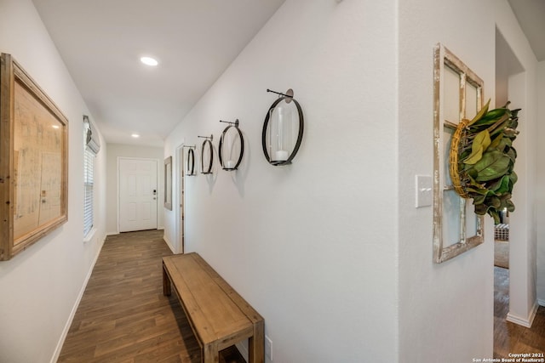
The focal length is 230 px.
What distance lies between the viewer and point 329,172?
106cm

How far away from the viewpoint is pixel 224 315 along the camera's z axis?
1.55 m

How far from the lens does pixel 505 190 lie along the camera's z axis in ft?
3.30

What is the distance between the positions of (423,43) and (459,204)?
30.7 inches

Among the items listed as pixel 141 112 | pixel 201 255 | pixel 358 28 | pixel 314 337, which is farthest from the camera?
pixel 141 112

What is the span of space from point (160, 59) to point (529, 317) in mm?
4123

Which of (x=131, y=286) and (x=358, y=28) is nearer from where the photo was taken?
(x=358, y=28)

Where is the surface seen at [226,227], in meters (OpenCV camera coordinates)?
(-0.44, 0.43, 2.14)

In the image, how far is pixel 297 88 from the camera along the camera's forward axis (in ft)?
4.16

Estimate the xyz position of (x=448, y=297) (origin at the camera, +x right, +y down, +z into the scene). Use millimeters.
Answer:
(818, 539, 1062)

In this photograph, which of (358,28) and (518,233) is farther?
(518,233)

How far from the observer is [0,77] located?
3.26 ft

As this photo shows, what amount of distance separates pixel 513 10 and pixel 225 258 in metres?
2.93

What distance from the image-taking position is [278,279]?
1.42 m

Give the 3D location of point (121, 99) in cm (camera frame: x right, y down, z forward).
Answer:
(-195, -106, 295)

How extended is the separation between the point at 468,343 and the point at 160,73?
10.1 feet

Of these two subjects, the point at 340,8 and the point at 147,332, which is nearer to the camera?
the point at 340,8

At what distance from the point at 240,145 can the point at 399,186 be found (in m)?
1.31

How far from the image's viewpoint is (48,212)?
1602 mm

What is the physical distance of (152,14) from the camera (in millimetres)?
1475

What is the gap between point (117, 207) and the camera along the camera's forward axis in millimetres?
5926

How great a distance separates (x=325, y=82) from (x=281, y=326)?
1399mm

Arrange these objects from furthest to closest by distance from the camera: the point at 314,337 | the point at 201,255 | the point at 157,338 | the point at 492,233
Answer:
the point at 201,255 → the point at 157,338 → the point at 492,233 → the point at 314,337
